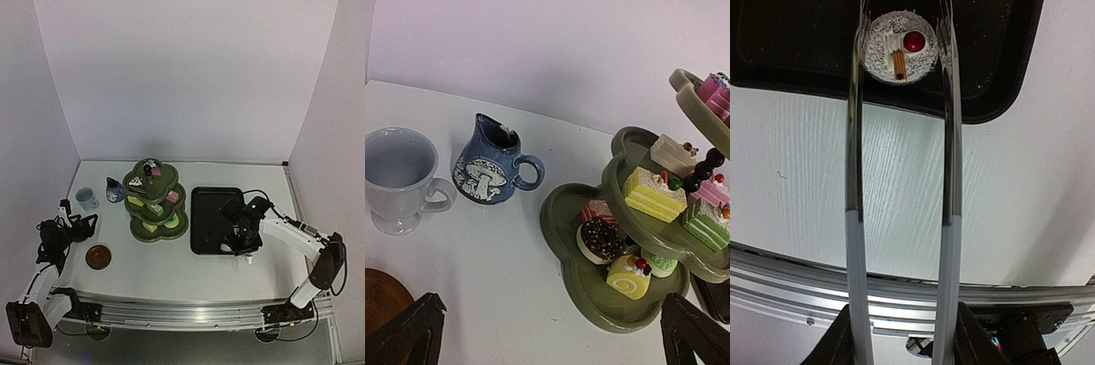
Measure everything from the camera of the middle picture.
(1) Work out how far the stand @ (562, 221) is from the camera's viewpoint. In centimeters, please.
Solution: Roughly 37.5 cm from the viewpoint.
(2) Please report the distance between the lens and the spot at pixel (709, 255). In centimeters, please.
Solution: I'd say 24.9 cm.
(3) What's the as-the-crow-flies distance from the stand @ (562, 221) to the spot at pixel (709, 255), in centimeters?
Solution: 20.7 cm
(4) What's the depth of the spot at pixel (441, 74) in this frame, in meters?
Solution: It's about 0.470 m away.
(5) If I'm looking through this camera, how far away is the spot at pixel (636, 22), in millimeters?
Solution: Roughly 457 mm.
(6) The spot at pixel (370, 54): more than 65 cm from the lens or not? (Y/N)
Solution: N.
